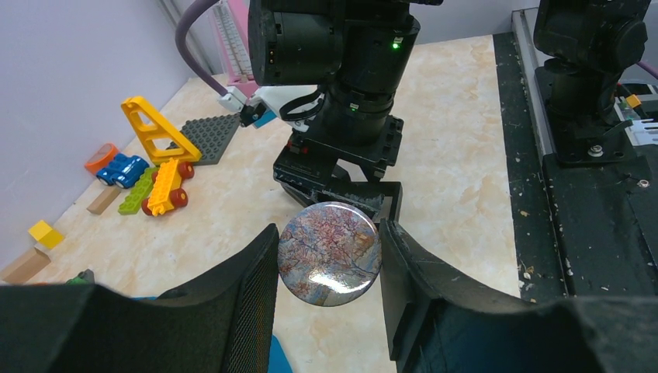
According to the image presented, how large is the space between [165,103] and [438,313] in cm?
86.1

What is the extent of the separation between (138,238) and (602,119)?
61.9cm

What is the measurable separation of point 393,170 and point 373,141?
14.3 centimetres

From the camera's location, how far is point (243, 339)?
0.078 meters

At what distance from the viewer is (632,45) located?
0.313 metres

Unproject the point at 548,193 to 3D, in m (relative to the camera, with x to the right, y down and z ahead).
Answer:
(0.232, 0.007, 0.359)

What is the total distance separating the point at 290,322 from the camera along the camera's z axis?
0.333m

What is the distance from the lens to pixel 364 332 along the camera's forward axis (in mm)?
308

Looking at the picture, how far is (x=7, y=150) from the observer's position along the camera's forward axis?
1.695ft

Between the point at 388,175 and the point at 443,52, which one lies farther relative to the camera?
the point at 443,52

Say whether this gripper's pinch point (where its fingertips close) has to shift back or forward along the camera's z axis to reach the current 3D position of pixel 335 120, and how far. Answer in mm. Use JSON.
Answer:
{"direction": "forward", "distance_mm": 132}

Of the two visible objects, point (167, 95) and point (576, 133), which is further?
point (167, 95)

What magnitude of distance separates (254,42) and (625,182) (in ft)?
1.215

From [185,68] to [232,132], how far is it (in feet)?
1.198

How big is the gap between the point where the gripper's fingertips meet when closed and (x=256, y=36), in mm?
139

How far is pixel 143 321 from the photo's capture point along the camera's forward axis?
43 millimetres

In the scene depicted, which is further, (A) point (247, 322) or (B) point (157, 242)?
(B) point (157, 242)

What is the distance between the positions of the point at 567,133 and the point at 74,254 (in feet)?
2.264

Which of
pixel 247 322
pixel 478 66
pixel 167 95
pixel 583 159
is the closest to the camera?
pixel 247 322

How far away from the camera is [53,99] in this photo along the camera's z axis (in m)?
0.574

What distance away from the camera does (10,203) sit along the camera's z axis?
51.9 centimetres

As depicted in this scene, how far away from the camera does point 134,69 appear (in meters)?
0.714

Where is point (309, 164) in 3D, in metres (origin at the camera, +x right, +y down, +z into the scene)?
(-0.022, -0.020, 0.296)

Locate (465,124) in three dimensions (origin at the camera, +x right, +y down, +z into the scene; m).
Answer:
(0.180, -0.085, 0.460)

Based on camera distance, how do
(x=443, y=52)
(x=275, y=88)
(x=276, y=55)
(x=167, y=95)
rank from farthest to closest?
1. (x=167, y=95)
2. (x=443, y=52)
3. (x=275, y=88)
4. (x=276, y=55)

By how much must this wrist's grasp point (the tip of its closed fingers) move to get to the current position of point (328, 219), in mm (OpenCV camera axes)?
(-2, -6, -9)

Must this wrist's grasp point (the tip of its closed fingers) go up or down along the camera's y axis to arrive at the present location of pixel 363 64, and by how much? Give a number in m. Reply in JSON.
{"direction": "up", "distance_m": 0.106}
